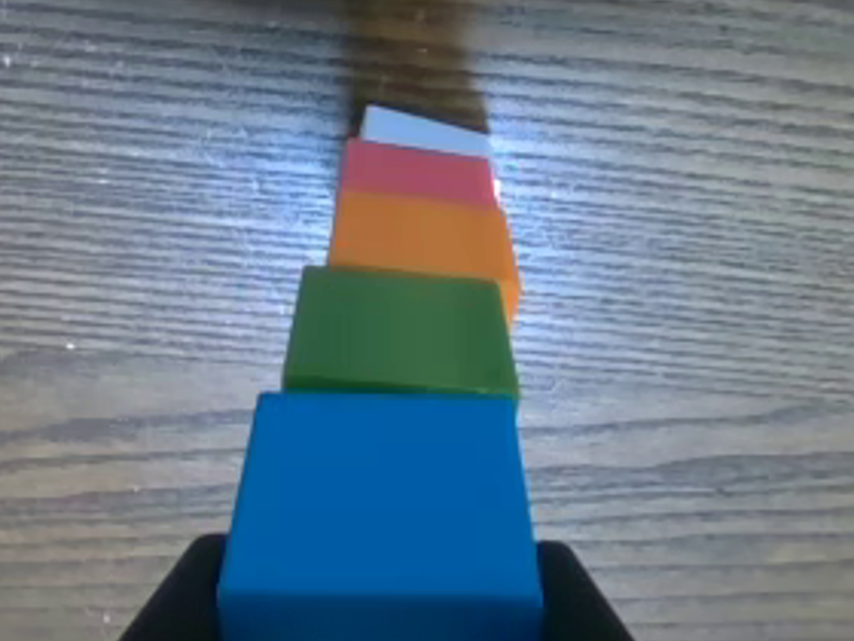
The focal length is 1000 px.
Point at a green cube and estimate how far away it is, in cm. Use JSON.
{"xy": [394, 334], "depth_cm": 11.0}
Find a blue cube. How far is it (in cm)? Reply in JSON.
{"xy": [382, 572], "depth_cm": 7.9}
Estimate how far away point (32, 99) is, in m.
0.199
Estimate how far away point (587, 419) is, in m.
0.232
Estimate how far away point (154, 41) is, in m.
0.194
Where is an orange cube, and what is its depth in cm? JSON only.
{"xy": [401, 233], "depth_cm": 14.0}
